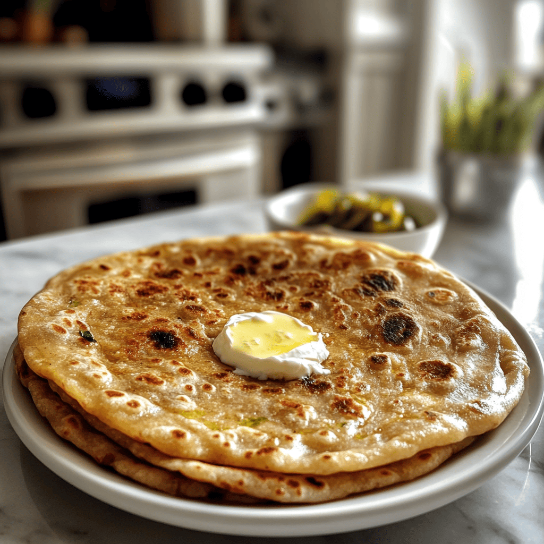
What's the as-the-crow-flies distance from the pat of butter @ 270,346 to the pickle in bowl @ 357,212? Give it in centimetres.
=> 19.5 cm
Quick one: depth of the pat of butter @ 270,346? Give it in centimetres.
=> 35.5 cm
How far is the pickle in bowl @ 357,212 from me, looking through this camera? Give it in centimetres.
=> 52.9 cm
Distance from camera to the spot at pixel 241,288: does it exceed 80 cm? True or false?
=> false
